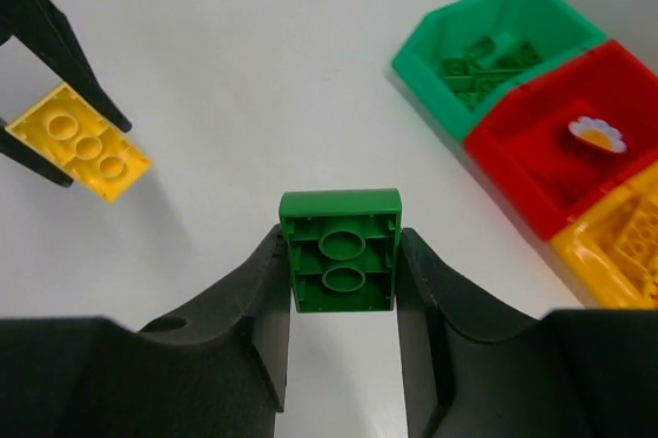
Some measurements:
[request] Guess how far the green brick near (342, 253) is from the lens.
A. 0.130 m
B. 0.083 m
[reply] A
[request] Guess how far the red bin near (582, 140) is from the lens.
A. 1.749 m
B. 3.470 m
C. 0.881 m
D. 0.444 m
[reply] D
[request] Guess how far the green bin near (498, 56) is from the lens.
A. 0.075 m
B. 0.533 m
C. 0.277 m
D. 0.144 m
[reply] B
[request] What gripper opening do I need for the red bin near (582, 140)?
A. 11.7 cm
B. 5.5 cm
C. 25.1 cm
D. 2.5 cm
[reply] A
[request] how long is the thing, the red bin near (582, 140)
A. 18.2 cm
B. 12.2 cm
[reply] A
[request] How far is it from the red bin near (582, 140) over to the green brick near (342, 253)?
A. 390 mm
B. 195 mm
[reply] A
